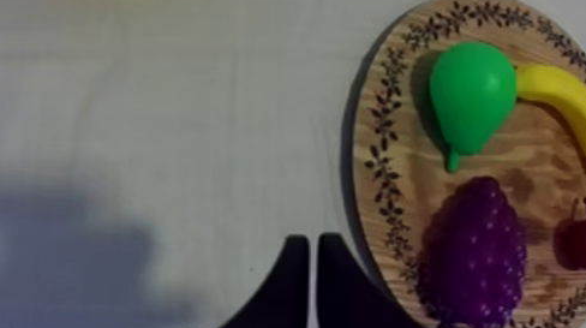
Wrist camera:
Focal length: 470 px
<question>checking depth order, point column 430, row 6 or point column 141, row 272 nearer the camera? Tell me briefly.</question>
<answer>Point column 141, row 272, by the look of it.</answer>
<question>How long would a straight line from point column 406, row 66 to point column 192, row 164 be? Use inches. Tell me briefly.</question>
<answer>Close to 7.1 inches.</answer>
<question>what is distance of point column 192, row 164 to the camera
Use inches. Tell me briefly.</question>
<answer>Its depth is about 12.1 inches.</answer>
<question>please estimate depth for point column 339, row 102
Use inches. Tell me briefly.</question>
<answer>I'd say 13.5 inches.</answer>
